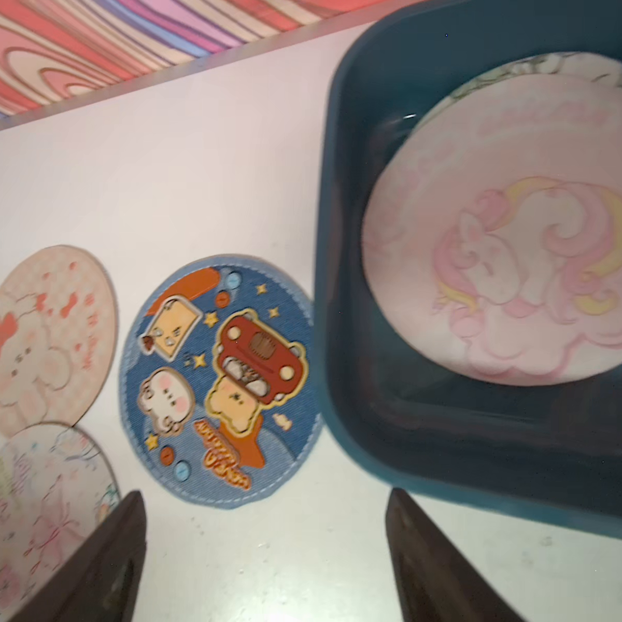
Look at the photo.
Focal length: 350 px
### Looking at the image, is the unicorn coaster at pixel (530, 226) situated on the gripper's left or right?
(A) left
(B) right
B

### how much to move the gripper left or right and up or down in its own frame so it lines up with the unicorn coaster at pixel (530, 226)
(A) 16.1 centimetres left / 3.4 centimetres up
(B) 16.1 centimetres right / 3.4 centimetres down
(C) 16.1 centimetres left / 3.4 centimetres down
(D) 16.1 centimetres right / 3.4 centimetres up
D

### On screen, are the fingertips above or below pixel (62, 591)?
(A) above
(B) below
A

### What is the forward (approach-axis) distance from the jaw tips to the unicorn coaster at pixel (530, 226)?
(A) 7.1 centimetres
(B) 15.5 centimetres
B

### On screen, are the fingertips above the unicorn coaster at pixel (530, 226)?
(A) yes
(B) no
B

